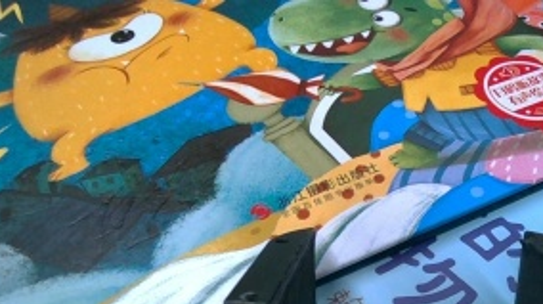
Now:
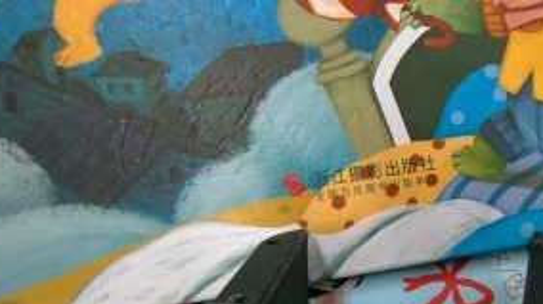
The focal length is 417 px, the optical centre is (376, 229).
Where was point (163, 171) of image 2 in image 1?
moved
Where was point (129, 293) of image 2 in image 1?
moved
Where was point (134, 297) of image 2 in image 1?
moved
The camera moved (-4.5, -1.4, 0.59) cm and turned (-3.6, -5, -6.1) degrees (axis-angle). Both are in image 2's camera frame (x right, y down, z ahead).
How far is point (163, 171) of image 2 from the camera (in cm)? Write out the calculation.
Same point in image 1: it moved, so can't triangulate
Estimated depth ≈ 9.4 cm
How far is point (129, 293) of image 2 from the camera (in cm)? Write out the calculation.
Same point in image 1: it moved, so can't triangulate
Estimated depth ≈ 9.1 cm
